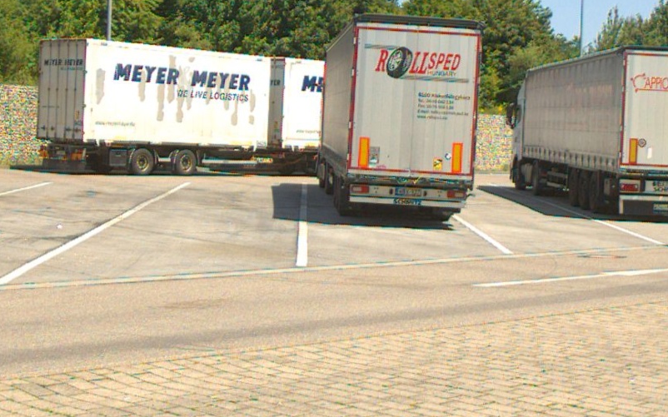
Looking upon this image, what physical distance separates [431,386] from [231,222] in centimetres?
1772

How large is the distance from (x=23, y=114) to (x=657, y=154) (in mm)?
23299

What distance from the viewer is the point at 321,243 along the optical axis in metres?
22.4

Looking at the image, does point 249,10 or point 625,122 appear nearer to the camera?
point 625,122

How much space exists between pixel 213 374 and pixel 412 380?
1249mm

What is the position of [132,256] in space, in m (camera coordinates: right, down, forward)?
(-2.87, 0.65, 19.14)

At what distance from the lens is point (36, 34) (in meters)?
50.2

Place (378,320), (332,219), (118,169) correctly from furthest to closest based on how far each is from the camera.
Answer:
(118,169) > (332,219) > (378,320)

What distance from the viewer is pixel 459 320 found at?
491 inches

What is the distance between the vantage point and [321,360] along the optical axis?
903 centimetres

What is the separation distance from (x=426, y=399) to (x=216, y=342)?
316 cm

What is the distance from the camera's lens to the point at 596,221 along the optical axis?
31.0m

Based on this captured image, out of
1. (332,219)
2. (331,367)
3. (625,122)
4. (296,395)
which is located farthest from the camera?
(625,122)

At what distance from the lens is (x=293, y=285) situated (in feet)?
52.1

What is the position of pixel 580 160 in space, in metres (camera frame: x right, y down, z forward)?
(6.68, -1.26, 36.44)

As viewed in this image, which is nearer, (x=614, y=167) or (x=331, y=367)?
(x=331, y=367)

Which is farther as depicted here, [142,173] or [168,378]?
[142,173]

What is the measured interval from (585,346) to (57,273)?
8.56 m

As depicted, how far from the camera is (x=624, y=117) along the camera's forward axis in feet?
105

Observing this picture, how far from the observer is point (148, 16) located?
53.2 m

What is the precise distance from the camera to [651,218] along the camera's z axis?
3314cm

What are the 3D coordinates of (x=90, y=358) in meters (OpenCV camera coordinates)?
(-1.75, 1.03, 9.70)

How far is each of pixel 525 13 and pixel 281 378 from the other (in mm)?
66246
